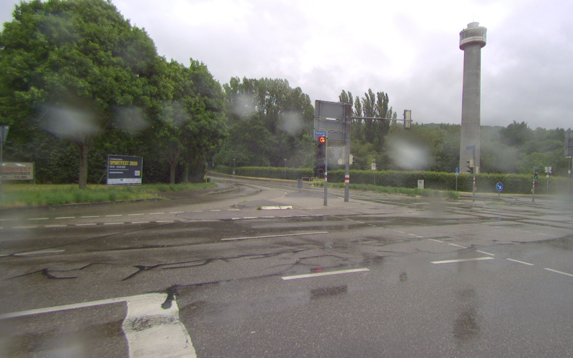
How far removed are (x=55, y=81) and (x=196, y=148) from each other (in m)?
21.2

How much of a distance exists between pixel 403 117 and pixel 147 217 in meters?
17.9

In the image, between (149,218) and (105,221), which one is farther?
(149,218)

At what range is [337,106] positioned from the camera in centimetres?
2089

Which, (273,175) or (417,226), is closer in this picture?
(417,226)

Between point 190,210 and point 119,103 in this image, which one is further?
point 119,103

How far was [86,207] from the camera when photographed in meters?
15.5

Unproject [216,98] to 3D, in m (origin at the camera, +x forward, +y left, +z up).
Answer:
(30.35, 6.43, 7.05)

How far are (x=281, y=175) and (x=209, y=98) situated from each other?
4785 centimetres

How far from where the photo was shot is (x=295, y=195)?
21.9m

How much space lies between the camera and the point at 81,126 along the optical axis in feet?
71.5

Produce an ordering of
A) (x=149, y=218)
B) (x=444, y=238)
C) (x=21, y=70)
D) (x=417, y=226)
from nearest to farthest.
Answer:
(x=444, y=238) < (x=417, y=226) < (x=149, y=218) < (x=21, y=70)

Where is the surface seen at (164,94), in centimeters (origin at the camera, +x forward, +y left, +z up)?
(2387, 870, 585)

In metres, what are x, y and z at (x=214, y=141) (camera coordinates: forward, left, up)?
(38.39, 8.27, 4.14)

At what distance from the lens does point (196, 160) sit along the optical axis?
147 feet

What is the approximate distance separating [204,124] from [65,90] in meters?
11.1

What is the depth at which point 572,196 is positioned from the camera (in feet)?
104

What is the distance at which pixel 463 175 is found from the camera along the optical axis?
46624 mm

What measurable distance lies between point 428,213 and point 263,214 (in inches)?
277

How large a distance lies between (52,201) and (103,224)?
6.66m

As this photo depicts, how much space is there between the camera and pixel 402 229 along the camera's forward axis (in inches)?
355

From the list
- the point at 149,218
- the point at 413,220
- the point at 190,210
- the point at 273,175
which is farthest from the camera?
the point at 273,175

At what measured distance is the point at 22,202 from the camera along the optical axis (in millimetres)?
13355
